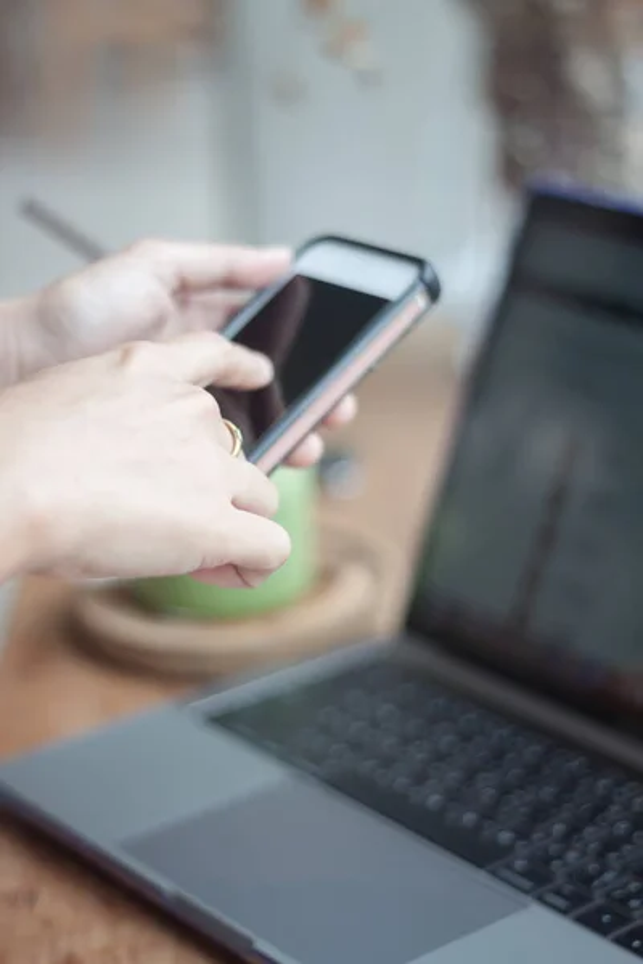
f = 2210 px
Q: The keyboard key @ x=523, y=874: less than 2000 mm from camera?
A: Yes.
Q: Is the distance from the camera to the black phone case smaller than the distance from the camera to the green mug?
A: Yes.
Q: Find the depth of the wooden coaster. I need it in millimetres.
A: About 1011 mm.
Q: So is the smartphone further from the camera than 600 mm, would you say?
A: Yes.
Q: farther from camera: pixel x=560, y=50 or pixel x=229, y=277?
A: Pixel x=560, y=50.
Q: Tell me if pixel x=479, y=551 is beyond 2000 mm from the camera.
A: No.
